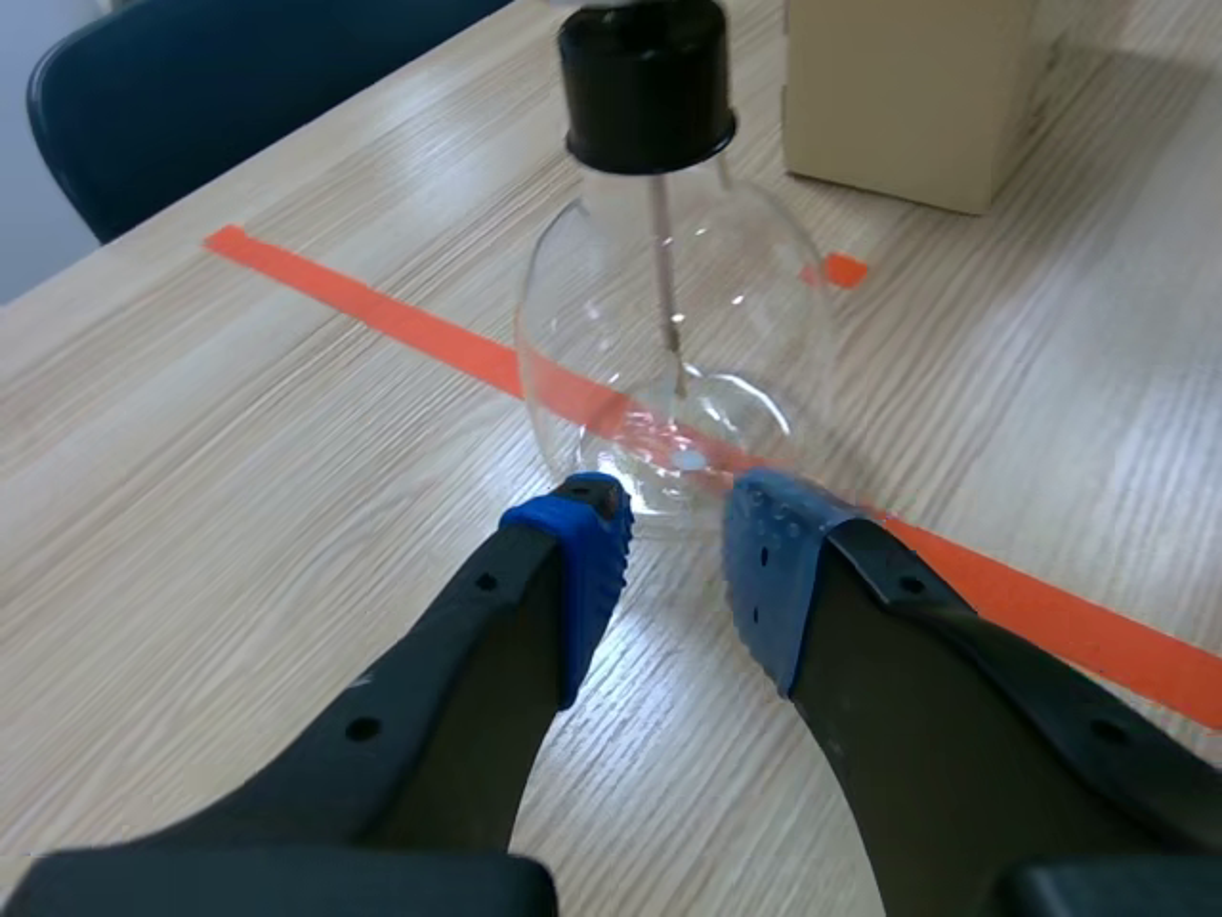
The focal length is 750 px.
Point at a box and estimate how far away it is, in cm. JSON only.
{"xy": [919, 100], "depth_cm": 30.4}
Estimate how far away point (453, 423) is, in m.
0.290
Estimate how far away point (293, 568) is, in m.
0.257
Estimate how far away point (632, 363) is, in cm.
19.5
